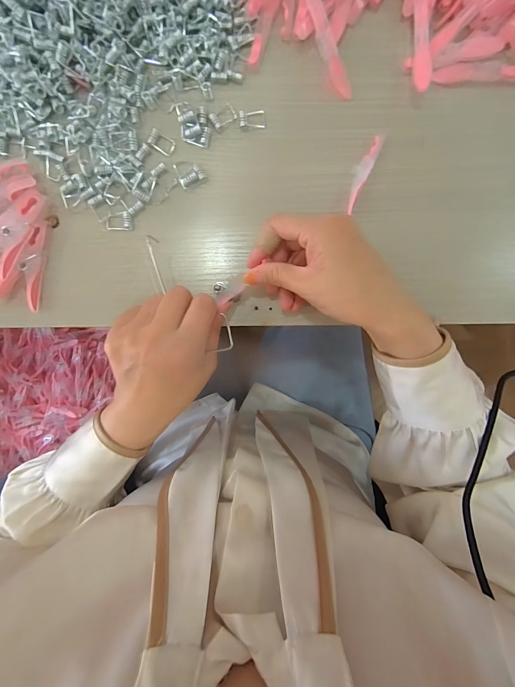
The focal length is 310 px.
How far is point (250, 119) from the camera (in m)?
0.278
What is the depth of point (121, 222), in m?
0.279
